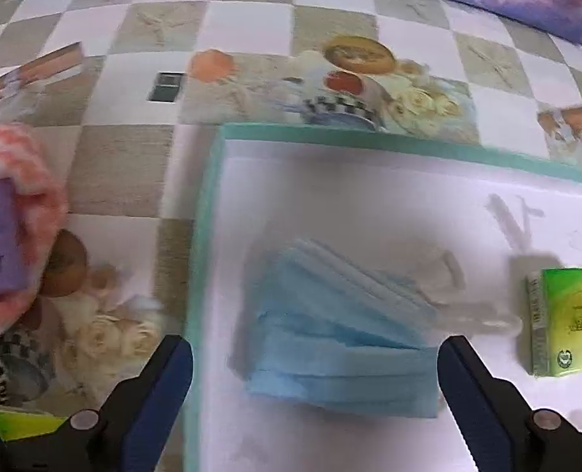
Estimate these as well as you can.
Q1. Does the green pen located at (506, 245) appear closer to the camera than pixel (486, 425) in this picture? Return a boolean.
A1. I can't see the green pen here.

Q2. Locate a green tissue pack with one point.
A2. (570, 320)

